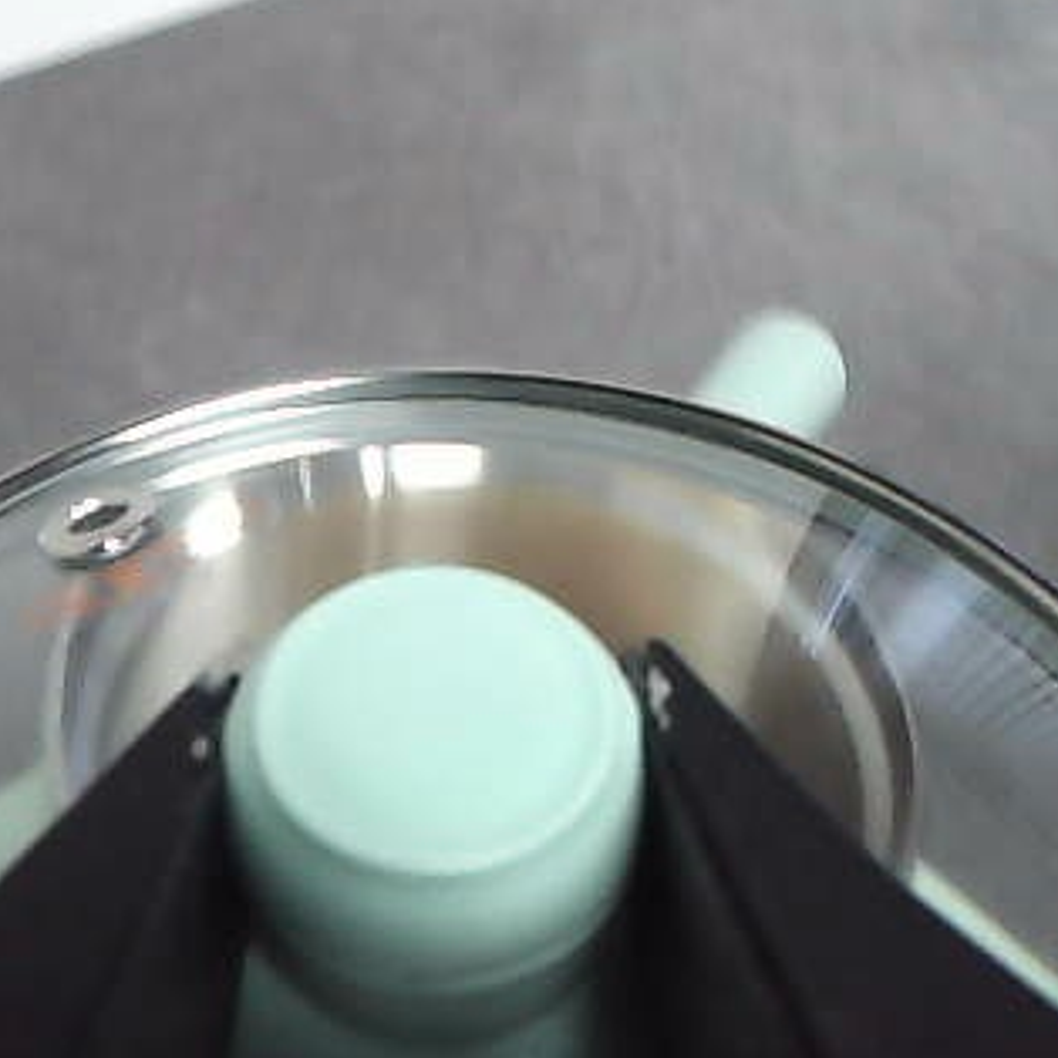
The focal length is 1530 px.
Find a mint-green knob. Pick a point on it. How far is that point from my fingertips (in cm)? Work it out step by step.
Where the fingertips would meet: at (448, 705), depth ≈ 12.3 cm
Mint-green knob: at (429, 739), depth ≈ 10.9 cm
Forward = object depth − fingertip depth = 10.9 − 12.3 = -1.4 cm
Right of the fingertips ≈ -0.1 cm
Down from the fingertips ≈ -0.1 cm
Straight-line distance = √(forward² + right² + down²) = √((-1.4)² + (-0.1)² + (-0.1)²) = 1.4 cm
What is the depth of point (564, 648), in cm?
11.6
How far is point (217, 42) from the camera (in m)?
0.752
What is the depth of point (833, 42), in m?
0.794
